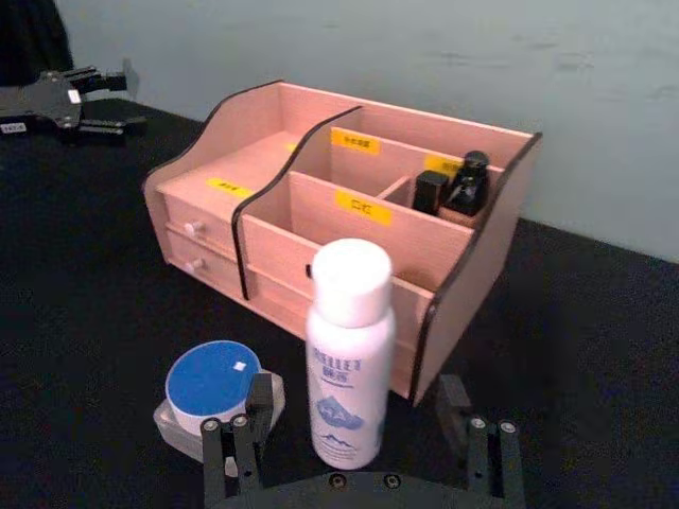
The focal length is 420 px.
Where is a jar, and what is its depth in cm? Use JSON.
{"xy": [216, 395], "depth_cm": 23.1}
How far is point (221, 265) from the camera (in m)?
0.366
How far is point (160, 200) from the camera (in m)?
0.377
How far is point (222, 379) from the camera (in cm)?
24.0
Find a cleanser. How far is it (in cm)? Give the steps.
Position in the image: (348, 356)
Edge pixels: (306, 354), (392, 354)
Size in the image = 392 - 306 = 86 px
Actual size ≈ 4.1 cm
Depth = focal length × actual size / size in the image = 420 × 4.1 / 86 = 20.0 cm
